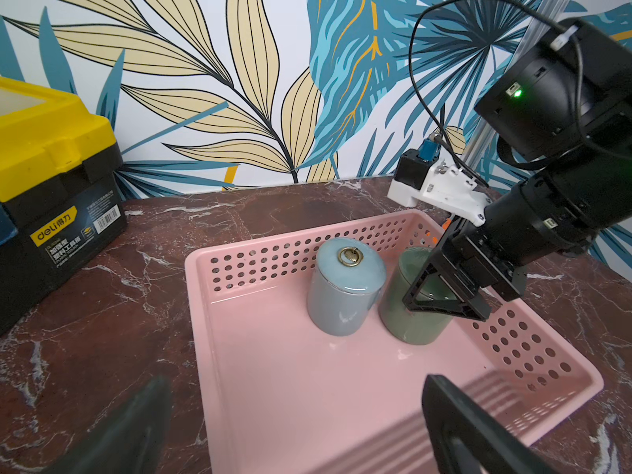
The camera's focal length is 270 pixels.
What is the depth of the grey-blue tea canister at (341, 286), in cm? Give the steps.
Physical size ~ 7.3 cm
Opposite edges: (312, 280), (378, 295)
Size in the image = sqrt((378 - 312)**2 + (295 - 280)**2) = 68 px
Depth = focal length * physical size / size in the image = 270 * 7.3 / 68 = 29.0 cm
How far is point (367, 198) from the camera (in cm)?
57.1
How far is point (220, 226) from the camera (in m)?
0.448
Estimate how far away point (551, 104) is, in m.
0.176
